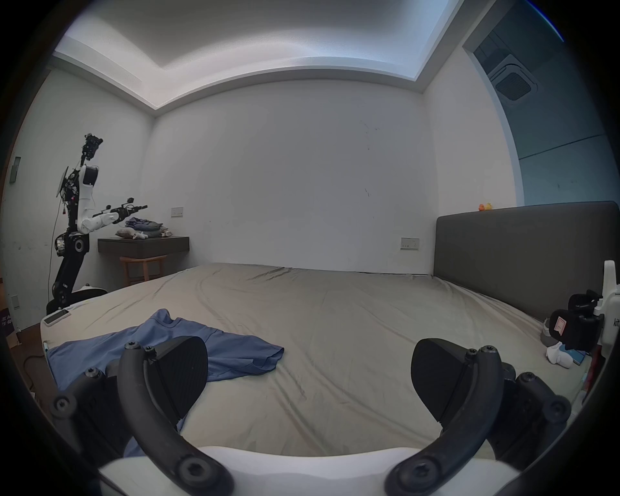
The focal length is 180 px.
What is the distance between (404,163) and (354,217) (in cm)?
66.1

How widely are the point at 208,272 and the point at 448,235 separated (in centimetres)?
179.1

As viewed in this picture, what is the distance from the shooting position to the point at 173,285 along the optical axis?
813mm

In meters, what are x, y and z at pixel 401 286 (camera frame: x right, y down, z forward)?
(0.559, 0.234, 1.024)

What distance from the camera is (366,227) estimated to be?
1.409 meters

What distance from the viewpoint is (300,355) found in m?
0.415

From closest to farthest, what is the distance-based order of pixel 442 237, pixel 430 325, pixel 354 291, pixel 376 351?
pixel 376 351 < pixel 430 325 < pixel 354 291 < pixel 442 237

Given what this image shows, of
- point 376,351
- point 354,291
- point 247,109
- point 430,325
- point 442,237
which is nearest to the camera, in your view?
point 376,351

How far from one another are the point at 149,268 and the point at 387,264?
6.393 ft

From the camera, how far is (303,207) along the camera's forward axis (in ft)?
4.687

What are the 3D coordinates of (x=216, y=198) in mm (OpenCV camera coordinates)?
(-831, -446, 1465)

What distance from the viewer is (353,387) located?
30.3cm

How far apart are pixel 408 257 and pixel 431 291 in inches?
21.00

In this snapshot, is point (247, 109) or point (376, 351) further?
point (247, 109)

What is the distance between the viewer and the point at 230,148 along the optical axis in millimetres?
1415

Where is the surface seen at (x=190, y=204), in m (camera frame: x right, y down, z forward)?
(-1.141, -0.422, 1.487)

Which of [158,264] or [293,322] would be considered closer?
[293,322]

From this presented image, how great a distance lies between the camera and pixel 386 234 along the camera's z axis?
1.401 metres

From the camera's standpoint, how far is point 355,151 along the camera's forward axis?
1359 mm

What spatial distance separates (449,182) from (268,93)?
5.996ft

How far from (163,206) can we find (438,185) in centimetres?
269.4

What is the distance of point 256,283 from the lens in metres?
1.024
